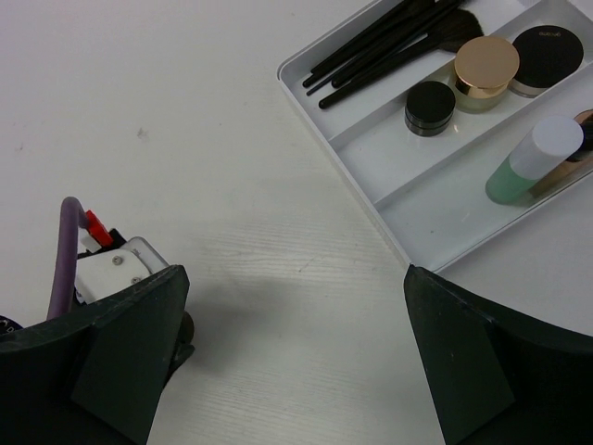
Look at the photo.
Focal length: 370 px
Does the width of the gold-lidded jar seen at (486, 62) exceed 3 centimeters?

yes

I'm trying to figure out if the gold-lidded jar seen at (486, 62) or the tan bottle seen at (579, 162) is closer to the camera. Which?

the tan bottle

